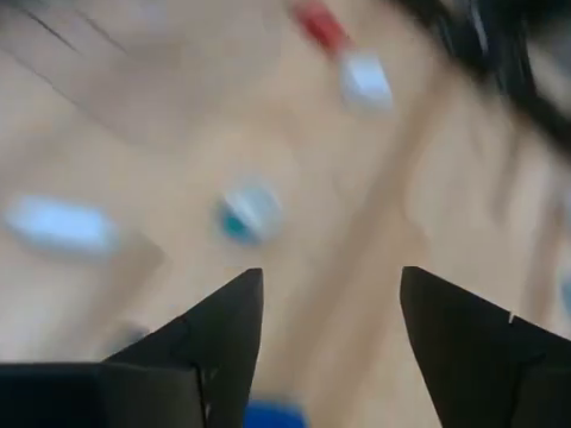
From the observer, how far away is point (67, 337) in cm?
23.9

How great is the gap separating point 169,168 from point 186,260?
76 mm

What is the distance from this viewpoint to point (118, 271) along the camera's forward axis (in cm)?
26.4

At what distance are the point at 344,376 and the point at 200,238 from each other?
15.4 centimetres

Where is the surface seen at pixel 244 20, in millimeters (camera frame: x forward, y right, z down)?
(400, -42, -199)

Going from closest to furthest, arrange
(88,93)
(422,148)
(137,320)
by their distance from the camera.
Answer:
(137,320), (88,93), (422,148)

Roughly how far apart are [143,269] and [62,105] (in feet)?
0.456

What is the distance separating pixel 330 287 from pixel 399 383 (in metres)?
0.097

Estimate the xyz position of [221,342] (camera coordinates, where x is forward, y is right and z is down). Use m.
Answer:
(0.067, -0.011, 0.022)

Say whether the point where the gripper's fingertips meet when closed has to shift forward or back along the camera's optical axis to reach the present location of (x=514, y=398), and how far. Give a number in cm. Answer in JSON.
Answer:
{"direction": "back", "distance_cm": 5.1}

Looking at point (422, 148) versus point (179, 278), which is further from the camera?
point (422, 148)

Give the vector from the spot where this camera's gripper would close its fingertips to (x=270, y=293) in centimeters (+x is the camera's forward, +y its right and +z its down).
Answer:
(19.1, -2.6, 4.1)

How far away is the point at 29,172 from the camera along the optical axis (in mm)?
266

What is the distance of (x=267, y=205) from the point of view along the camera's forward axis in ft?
1.014

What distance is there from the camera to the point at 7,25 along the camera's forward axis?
29.9 cm

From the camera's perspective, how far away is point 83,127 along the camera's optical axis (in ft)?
0.959

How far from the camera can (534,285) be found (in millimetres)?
420

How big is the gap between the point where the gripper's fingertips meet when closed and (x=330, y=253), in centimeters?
22.7

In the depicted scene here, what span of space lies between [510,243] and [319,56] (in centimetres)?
30.5

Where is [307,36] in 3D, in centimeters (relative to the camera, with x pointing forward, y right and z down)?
(42.9, 2.5, -19.8)

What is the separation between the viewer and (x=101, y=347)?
243mm

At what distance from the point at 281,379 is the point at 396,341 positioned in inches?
4.33

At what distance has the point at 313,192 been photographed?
35.2cm

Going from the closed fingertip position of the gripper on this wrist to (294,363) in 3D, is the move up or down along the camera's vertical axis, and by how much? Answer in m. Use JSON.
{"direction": "down", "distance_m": 0.091}

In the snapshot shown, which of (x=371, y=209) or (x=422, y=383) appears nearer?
(x=422, y=383)

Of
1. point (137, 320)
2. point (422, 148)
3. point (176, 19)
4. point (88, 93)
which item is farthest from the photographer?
point (422, 148)

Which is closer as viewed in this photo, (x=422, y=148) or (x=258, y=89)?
(x=258, y=89)
